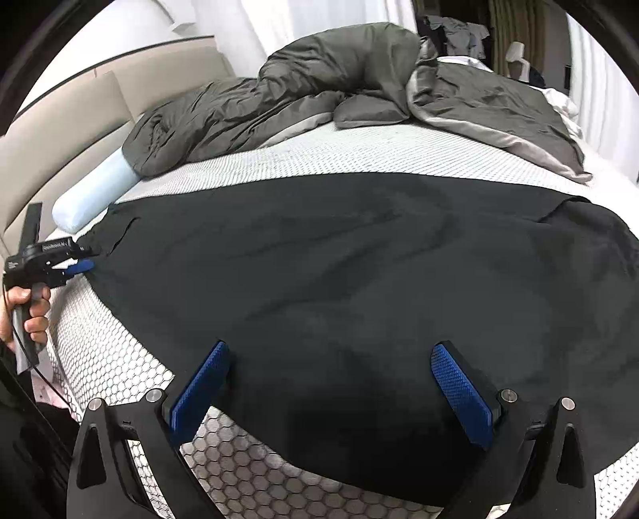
So is pixel [366, 455] further from the camera than 2 in, would you say? (yes/no) yes
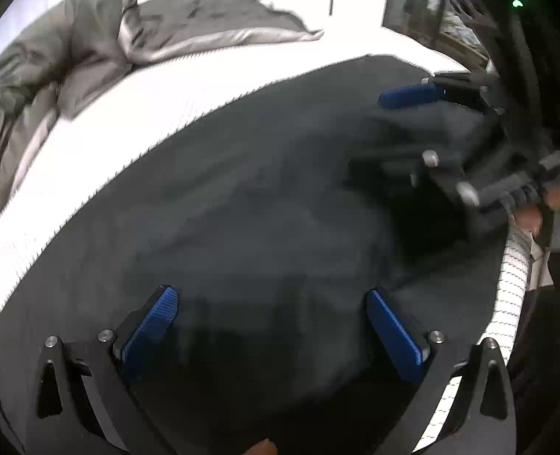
So is pixel [311, 183] further from the camera than 3 in, would you say? (yes/no) yes
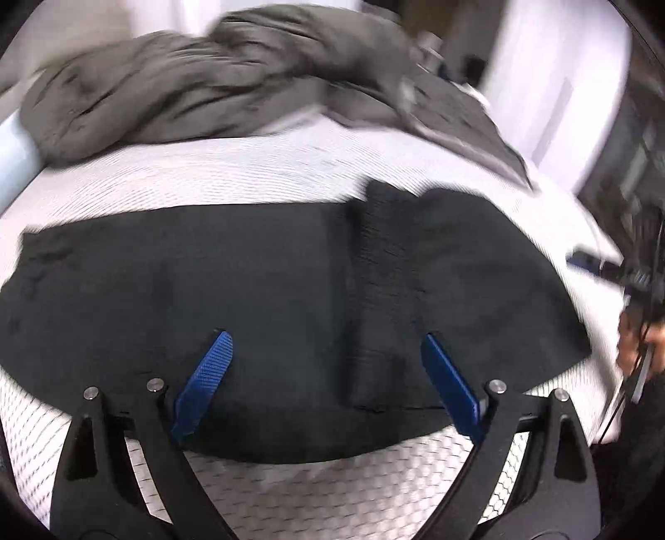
So is pixel [188, 333] further from the camera than 12 in, would you say? (yes/no) no
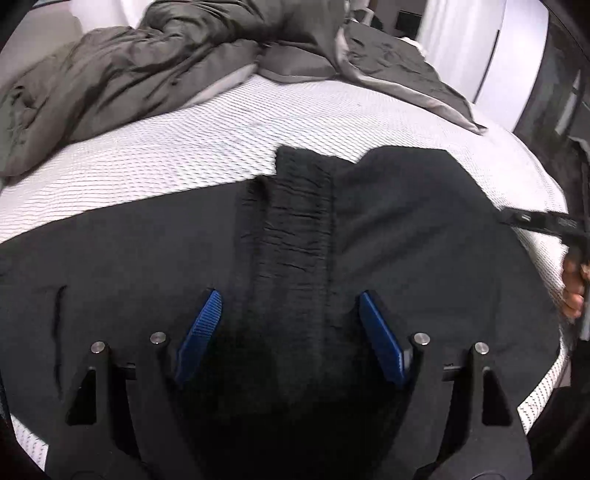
So is pixel [232, 160] further from the camera than 4 in, would you say? (yes/no) yes
